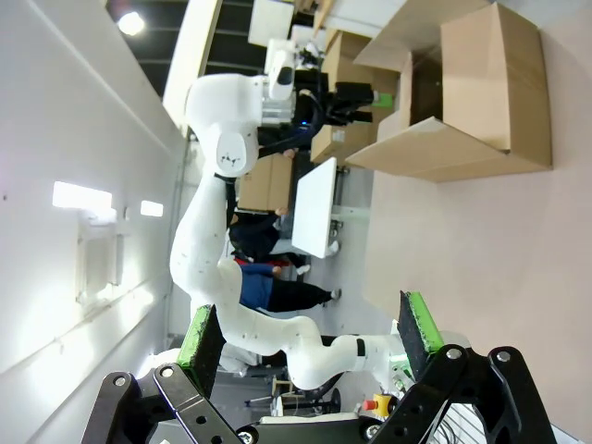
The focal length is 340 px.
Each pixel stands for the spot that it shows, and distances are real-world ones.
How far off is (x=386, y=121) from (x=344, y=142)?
1728 millimetres

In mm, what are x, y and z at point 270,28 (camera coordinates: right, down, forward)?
(-480, -3721, 5468)

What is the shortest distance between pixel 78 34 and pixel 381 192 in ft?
7.423

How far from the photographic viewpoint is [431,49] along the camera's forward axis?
551 mm

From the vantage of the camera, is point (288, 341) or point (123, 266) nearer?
point (288, 341)

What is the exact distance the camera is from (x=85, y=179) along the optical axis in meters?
2.273

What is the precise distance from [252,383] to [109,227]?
3.175 metres

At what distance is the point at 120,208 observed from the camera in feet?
10.043

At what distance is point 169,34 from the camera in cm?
457.7

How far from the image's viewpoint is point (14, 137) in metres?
1.327

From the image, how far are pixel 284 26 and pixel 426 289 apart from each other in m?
6.223

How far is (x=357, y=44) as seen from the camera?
9.451ft

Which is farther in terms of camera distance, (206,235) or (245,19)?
(245,19)

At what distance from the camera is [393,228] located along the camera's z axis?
0.938 metres

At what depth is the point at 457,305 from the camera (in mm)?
604

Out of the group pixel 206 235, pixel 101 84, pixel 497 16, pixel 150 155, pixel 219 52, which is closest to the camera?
pixel 497 16

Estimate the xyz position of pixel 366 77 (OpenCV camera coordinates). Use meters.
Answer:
(0.650, -1.408, 2.863)

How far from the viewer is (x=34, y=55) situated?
4.326 feet

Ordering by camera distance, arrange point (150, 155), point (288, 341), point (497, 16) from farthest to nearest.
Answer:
point (150, 155) > point (288, 341) > point (497, 16)

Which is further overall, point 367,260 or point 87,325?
point 87,325

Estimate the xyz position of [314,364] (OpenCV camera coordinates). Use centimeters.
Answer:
(4.9, 35.9, 84.4)

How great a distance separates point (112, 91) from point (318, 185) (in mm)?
1996

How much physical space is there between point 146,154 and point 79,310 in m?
2.083
